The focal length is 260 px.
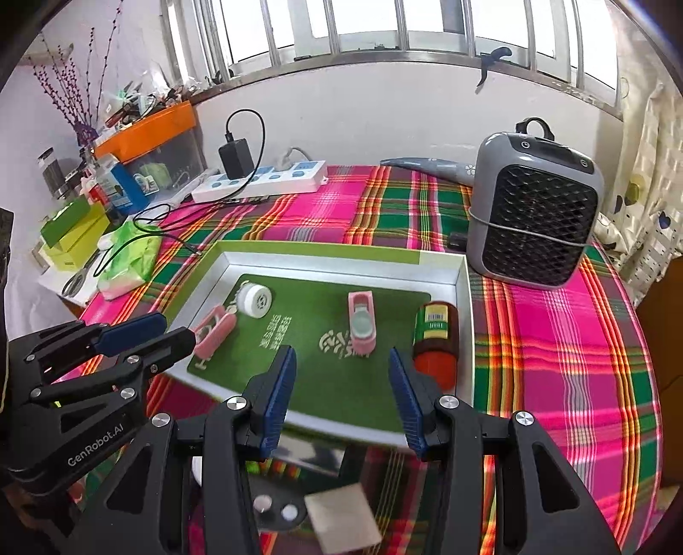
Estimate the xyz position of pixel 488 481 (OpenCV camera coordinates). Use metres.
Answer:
(0.091, 0.119, 0.107)

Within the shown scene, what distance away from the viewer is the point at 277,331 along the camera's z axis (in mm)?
207

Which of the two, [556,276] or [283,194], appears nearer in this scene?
[556,276]

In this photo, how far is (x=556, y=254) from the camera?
0.16 m

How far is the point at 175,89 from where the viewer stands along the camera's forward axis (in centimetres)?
39.3

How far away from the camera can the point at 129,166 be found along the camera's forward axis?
0.43 m

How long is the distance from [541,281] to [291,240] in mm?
259

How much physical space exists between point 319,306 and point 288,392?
0.12 metres

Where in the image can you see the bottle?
(435, 337)

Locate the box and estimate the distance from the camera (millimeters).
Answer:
[463, 299], 180 millimeters

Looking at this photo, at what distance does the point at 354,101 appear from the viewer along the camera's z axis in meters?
0.45

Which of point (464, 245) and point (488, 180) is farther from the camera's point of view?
point (464, 245)

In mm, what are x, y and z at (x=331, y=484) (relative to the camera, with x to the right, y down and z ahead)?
(-5, 118, 125)

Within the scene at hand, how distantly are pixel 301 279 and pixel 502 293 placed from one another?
18.4 centimetres

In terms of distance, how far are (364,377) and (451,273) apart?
110 mm

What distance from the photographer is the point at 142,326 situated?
138 mm

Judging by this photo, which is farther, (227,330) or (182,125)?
(182,125)

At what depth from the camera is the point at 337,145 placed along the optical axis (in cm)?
52.5

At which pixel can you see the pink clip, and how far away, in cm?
(362,325), 17.6 cm

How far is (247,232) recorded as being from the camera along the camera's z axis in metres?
0.31
